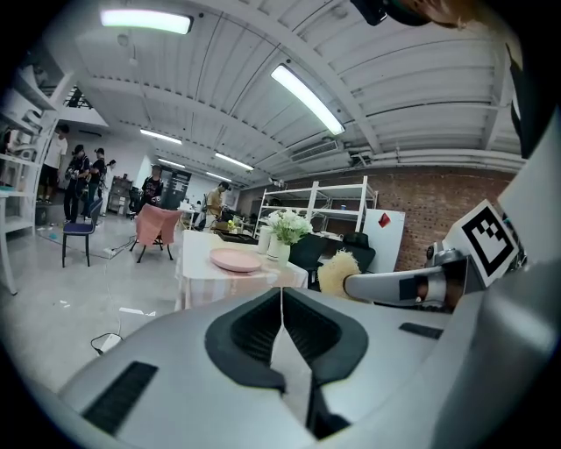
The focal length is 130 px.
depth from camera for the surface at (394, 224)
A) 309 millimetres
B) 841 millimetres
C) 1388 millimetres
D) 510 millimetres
C
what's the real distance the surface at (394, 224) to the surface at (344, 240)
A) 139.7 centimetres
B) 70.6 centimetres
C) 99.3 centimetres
B
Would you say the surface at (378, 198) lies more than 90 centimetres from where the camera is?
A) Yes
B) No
A
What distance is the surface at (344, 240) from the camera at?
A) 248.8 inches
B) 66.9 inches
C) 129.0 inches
B
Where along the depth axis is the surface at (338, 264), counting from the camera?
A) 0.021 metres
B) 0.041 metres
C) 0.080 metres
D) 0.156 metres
D
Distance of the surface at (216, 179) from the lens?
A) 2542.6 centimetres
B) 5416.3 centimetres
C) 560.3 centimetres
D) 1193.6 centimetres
C
